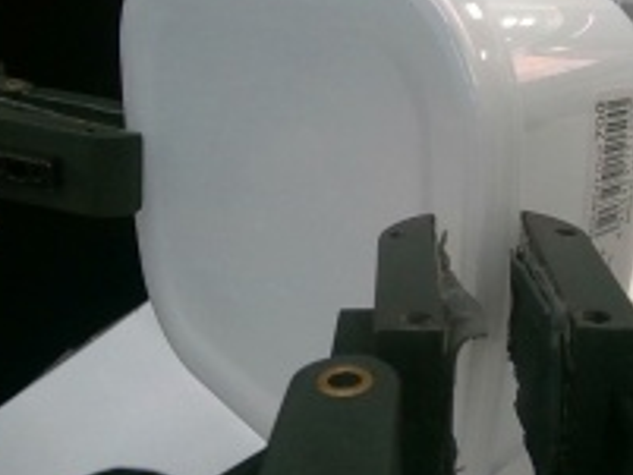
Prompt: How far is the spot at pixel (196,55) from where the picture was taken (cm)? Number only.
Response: 18.2

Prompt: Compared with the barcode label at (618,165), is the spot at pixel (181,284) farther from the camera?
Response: yes

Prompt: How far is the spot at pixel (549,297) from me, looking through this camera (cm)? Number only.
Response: 8.3

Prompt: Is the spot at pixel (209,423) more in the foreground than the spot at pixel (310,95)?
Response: no

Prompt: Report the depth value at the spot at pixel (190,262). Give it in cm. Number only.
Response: 21.0

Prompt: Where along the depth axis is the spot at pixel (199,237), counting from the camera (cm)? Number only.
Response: 20.4

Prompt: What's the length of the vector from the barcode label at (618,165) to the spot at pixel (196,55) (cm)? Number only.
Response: 10.9

